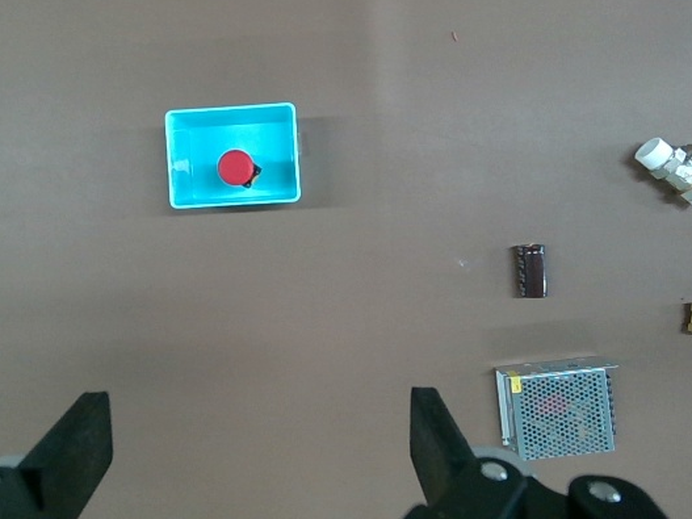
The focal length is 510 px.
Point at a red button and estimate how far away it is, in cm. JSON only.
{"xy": [234, 164], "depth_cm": 54.3}
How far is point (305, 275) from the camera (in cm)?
62.3
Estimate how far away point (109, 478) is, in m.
0.635
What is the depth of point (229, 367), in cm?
62.8
